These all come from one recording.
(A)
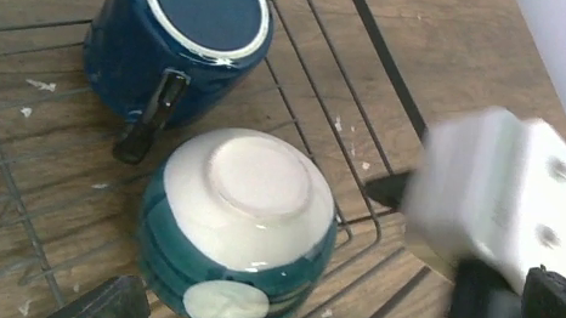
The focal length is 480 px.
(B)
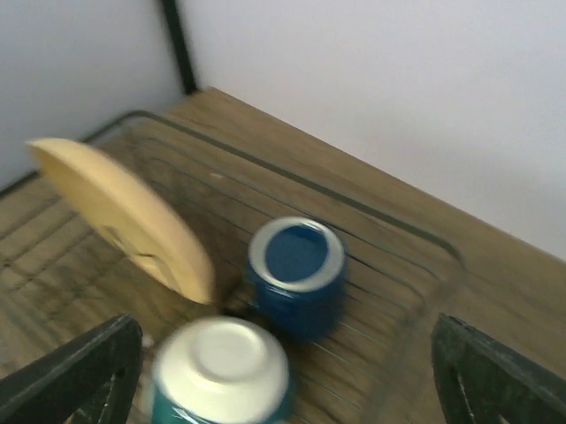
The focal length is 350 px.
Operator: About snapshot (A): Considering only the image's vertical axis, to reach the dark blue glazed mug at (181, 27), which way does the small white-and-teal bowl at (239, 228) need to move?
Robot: Up
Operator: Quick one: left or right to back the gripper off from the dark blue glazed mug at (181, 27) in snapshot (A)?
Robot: Right
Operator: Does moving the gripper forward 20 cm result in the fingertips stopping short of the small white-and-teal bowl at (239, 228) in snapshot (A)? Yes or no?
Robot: No
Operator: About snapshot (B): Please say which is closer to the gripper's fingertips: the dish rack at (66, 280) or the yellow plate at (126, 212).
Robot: The yellow plate
